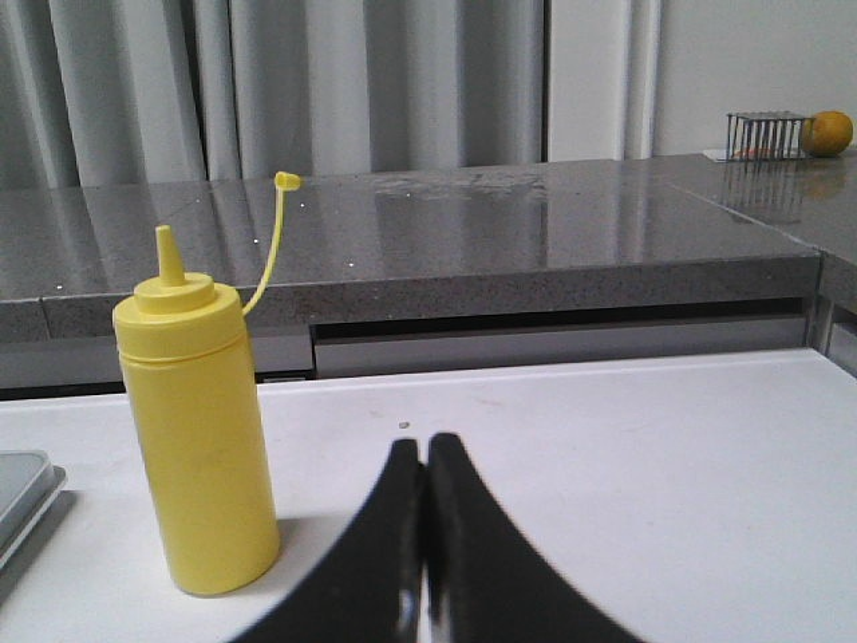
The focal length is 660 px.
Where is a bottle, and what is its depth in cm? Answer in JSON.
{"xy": [182, 342], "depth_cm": 31.4}
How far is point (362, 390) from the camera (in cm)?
58.5
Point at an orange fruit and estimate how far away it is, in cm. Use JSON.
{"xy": [825, 134], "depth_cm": 101.0}
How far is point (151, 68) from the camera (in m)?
1.097
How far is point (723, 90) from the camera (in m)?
1.122
